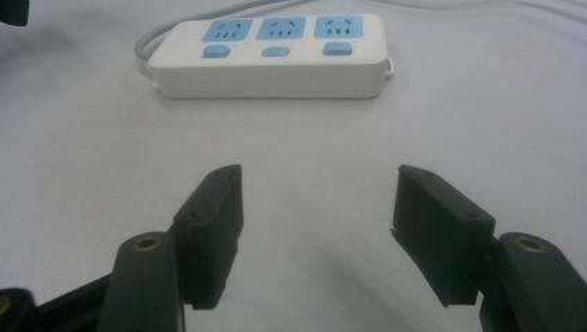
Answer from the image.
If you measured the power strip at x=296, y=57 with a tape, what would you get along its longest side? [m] 0.164 metres.
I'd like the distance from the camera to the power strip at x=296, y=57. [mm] 199 millimetres.
